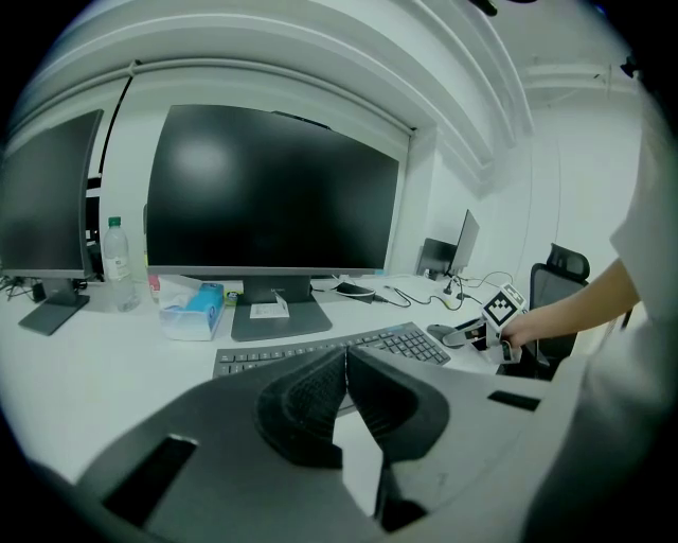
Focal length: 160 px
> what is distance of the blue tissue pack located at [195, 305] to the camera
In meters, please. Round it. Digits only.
0.22
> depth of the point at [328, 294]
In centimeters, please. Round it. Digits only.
53
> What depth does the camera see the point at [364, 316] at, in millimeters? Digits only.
431
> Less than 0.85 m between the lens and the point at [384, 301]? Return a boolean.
true
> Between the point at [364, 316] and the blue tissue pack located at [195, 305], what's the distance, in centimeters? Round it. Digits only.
39
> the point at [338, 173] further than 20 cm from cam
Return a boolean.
true
